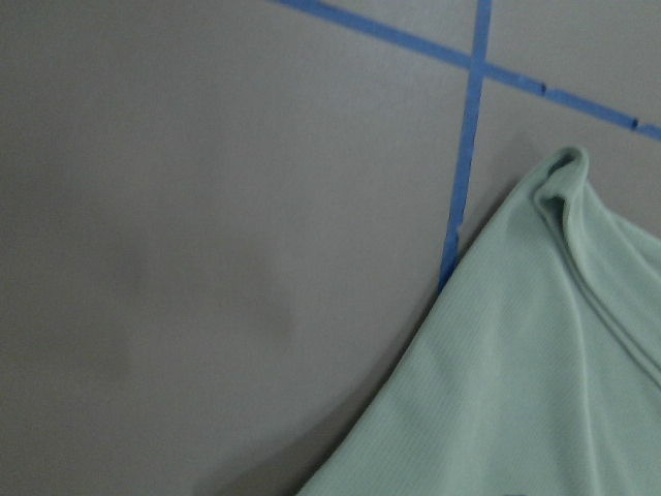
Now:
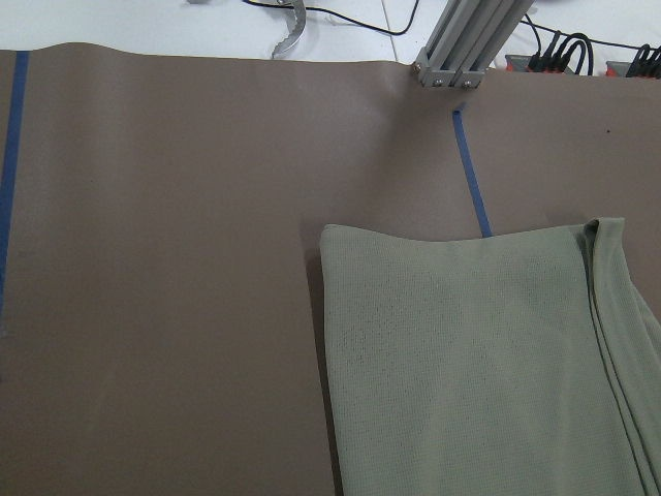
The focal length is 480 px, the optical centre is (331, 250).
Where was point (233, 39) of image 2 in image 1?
out of view
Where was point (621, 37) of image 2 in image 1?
out of view
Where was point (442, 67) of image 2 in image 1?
out of view
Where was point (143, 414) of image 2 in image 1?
out of view
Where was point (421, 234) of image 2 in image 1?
out of view
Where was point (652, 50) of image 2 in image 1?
out of view
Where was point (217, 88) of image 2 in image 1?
out of view
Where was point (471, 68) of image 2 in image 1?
out of view
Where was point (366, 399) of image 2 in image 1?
out of view
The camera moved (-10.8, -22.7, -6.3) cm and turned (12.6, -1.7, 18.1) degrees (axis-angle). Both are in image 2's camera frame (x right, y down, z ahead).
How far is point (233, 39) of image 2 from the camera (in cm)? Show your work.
In image 1: out of view, so can't triangulate
Depth by eye ≈ 60.2 cm
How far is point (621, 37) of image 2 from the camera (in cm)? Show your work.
In image 1: out of view, so can't triangulate
Depth by eye ≈ 77.4 cm
